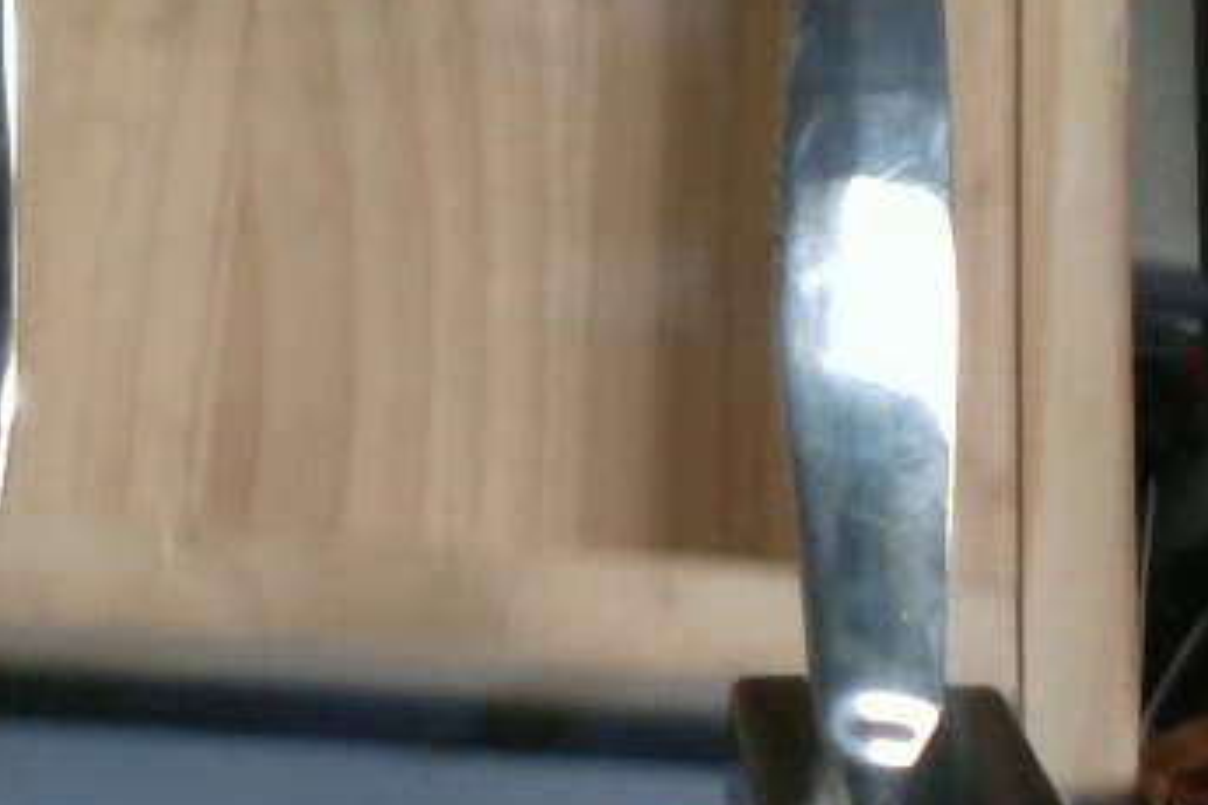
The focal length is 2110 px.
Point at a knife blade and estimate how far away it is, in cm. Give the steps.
Pixel: (873, 302)
Opposite edges: (782, 199), (950, 199)
Size in the image = 950 − 782 = 168 px
True size ≈ 1.3 cm
Distance from the camera = focal length × true size ÷ size in the image = 2110 × 1.3 ÷ 168 = 16.3 cm
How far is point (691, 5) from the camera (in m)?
0.422
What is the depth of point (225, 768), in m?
0.377
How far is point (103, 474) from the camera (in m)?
0.381
